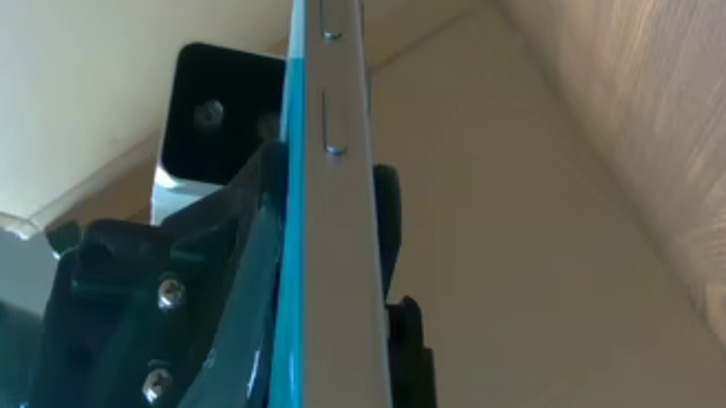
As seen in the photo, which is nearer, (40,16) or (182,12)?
(40,16)

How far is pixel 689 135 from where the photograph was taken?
50.6cm

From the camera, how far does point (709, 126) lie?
0.457 m

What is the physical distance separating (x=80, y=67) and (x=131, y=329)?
0.761m

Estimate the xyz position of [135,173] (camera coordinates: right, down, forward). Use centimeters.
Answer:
(-36.1, -4.9, 111.3)

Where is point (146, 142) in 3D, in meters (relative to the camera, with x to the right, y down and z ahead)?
(-0.333, -0.095, 1.080)

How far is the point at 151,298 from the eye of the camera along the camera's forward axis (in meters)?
0.162

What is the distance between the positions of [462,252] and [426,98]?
0.215 metres

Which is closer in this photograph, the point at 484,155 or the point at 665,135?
the point at 665,135

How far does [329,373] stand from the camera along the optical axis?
0.072 meters

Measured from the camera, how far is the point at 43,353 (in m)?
0.170

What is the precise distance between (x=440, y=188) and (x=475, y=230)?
72 millimetres

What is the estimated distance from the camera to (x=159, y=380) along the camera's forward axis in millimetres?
156

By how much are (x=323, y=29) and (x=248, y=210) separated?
36 millimetres

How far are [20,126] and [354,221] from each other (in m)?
0.911

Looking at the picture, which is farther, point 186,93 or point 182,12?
point 182,12

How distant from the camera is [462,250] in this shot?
0.920m

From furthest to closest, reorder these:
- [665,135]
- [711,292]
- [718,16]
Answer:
[711,292], [665,135], [718,16]

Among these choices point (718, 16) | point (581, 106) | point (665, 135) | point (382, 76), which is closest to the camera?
point (718, 16)

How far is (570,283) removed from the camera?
34.44 inches

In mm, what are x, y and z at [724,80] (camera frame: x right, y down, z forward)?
(194, -67, 395)

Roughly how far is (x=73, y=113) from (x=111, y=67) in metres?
0.094

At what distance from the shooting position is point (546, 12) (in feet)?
2.300
